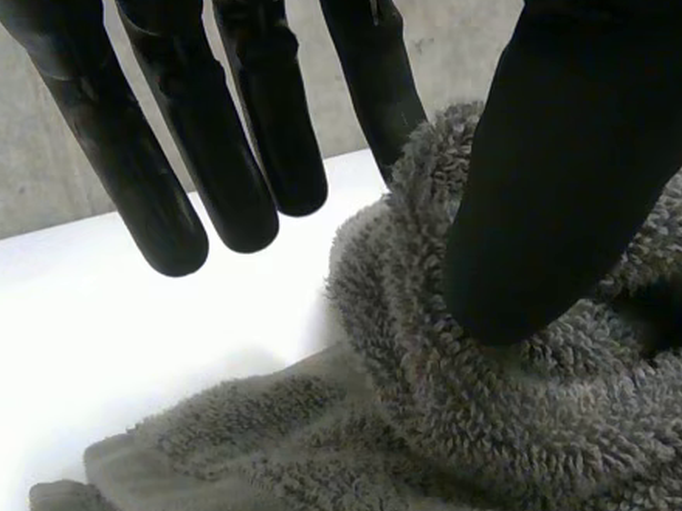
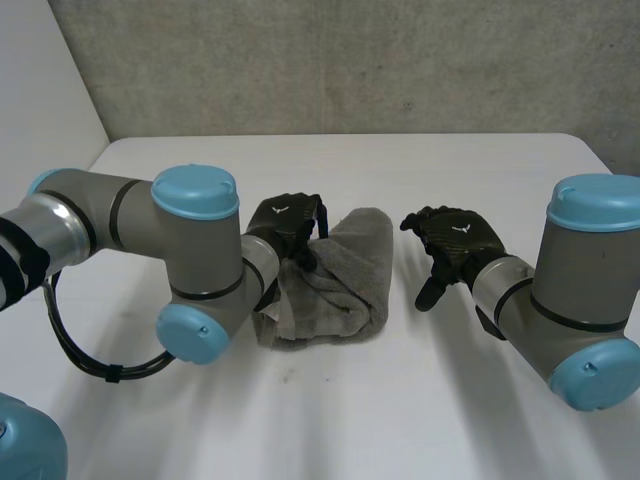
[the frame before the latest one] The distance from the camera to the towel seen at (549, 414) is 4.0 in.
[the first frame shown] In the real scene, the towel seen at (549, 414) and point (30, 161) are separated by 21.9 in, point to point.
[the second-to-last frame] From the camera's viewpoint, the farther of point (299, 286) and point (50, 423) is point (299, 286).
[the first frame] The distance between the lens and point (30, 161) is 21.6 in.
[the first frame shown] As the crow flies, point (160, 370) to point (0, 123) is 14.6 in.
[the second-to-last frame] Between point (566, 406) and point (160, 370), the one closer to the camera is point (566, 406).
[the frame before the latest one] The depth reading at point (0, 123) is 20.9 in.
